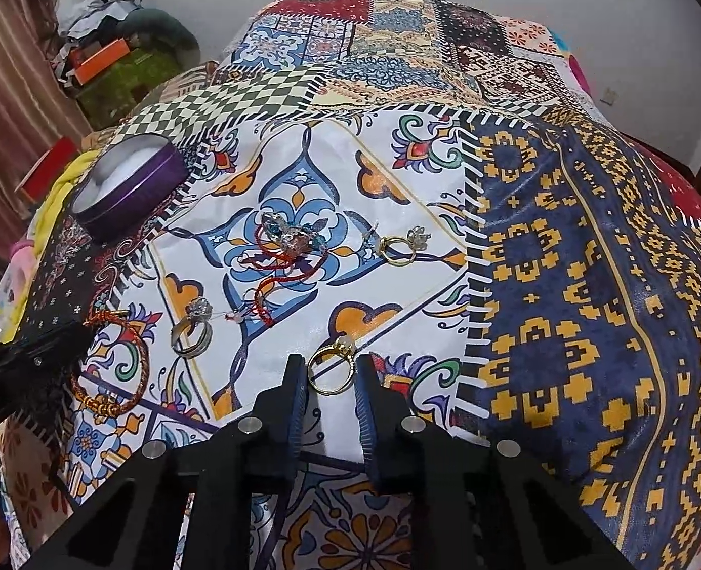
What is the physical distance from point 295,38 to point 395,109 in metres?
0.455

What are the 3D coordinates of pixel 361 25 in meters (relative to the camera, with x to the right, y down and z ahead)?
(0.036, -0.523, 0.472)

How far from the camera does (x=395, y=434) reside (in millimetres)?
74

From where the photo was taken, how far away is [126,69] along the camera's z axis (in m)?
0.900

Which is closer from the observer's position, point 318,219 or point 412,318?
point 412,318

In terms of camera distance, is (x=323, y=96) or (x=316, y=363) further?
(x=323, y=96)

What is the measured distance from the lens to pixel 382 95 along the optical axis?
0.704 feet

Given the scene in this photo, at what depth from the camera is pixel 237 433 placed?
6.7 centimetres

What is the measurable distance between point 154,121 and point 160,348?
26.9 centimetres

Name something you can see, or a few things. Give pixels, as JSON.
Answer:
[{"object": "gold ring", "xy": [329, 367]}, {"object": "silver ring", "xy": [191, 334]}]

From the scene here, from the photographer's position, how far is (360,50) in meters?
0.420

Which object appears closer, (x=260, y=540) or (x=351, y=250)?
(x=260, y=540)

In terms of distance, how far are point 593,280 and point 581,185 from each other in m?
0.065

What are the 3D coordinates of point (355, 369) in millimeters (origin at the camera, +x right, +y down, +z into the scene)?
(2, 34, 123)

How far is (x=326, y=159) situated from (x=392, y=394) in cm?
14.0

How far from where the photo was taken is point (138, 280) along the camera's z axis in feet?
0.509

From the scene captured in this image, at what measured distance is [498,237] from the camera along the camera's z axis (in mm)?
148

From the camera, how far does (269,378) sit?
122 millimetres
